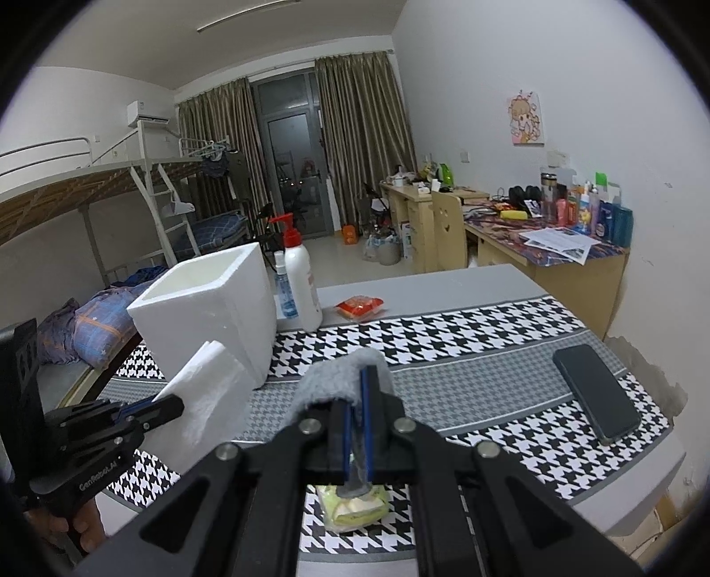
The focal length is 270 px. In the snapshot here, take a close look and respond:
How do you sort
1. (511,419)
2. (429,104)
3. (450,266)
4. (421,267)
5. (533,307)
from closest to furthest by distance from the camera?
(511,419) < (533,307) < (450,266) < (421,267) < (429,104)

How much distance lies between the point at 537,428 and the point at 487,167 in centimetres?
194.0

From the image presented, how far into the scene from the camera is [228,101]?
2808 millimetres

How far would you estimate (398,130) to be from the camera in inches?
125.82

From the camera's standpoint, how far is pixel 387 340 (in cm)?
41.6

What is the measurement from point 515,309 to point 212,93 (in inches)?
178.64

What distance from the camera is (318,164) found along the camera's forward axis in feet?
11.695

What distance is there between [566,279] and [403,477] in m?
0.838

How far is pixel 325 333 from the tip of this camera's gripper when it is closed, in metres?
0.329

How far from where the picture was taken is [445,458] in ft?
0.204

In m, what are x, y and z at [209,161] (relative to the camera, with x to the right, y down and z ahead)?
(-1.600, -1.550, 2.386)

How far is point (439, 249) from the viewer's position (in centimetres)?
138.3

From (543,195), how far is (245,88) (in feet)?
13.050

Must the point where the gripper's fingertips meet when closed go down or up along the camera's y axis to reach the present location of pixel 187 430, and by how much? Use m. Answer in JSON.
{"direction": "down", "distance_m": 0.064}

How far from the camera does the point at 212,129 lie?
3001 mm

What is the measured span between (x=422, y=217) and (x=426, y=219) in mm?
31

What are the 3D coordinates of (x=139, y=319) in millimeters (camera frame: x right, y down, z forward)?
(-292, 23, 282)

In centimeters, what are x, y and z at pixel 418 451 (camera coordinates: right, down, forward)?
(1.8, 4.1, 6.6)

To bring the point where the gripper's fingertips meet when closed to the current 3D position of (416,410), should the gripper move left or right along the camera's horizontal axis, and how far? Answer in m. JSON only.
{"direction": "right", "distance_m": 0.068}

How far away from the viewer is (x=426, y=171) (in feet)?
8.580

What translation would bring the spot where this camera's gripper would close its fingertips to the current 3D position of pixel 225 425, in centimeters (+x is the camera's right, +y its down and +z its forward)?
(-11.1, 6.7, 6.5)

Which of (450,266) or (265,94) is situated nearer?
(450,266)

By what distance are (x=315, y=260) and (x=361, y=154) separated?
5.423 ft

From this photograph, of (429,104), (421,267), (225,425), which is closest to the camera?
(225,425)

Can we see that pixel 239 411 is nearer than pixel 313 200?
Yes

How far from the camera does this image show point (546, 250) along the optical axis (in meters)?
0.642

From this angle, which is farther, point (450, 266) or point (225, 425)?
point (450, 266)
